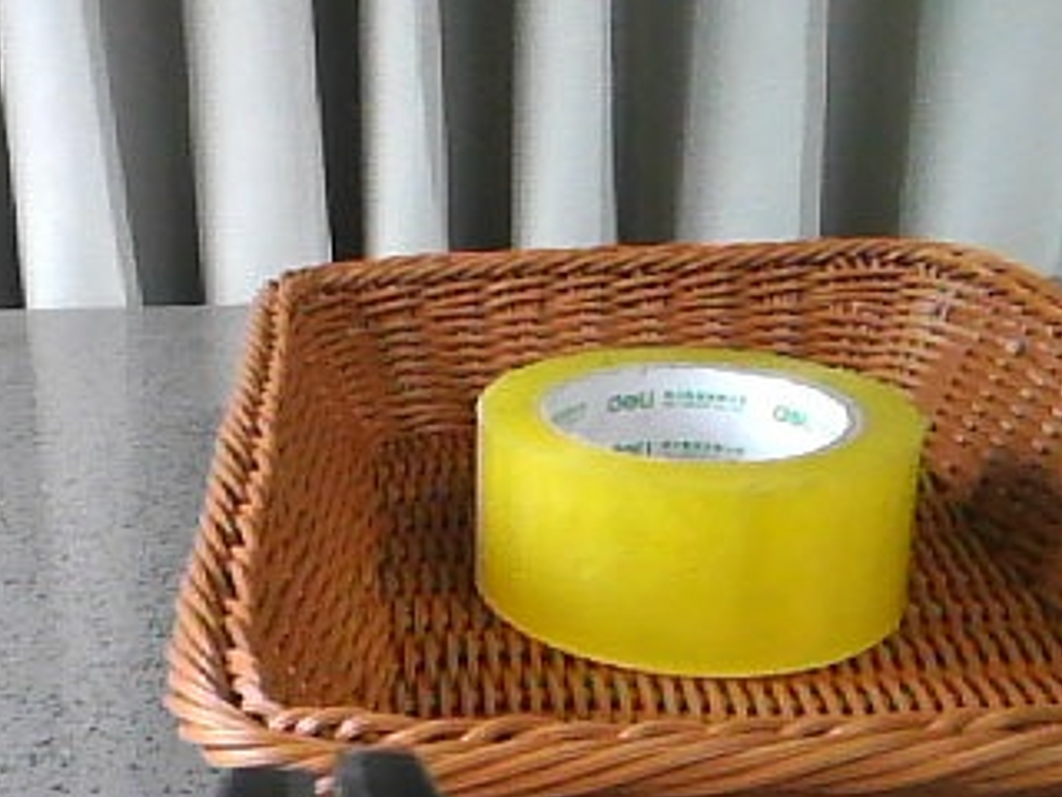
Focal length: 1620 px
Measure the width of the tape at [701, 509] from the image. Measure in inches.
4.2 inches.

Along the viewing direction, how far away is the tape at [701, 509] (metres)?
0.375 metres.

